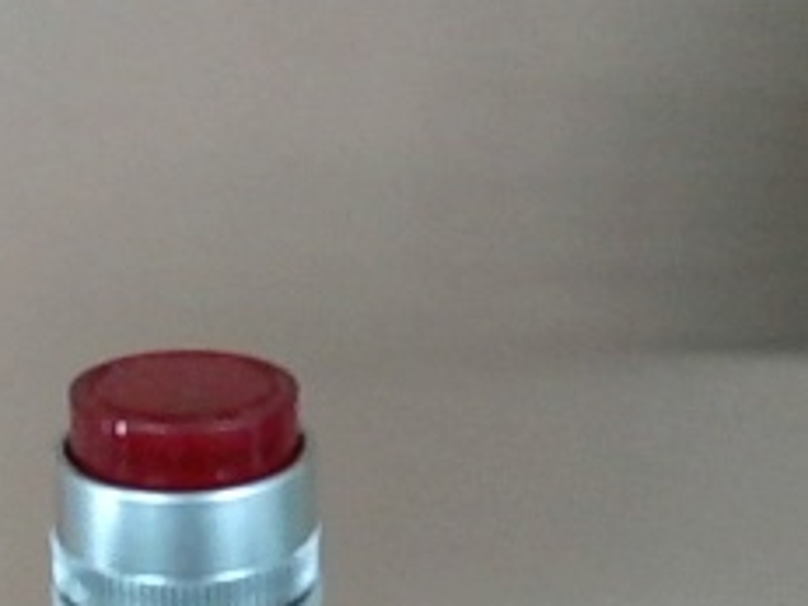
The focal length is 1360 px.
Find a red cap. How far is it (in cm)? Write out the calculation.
Pixel: (183, 422)
Endpoints: (71, 422), (299, 422)
Apparent size = 299 - 71 = 228 px
True size ≈ 2.3 cm
Distance = focal length · true size / apparent size = 1360 · 2.3 / 228 = 13.7 cm
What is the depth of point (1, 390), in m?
0.438
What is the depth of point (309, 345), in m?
0.440
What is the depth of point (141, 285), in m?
0.428
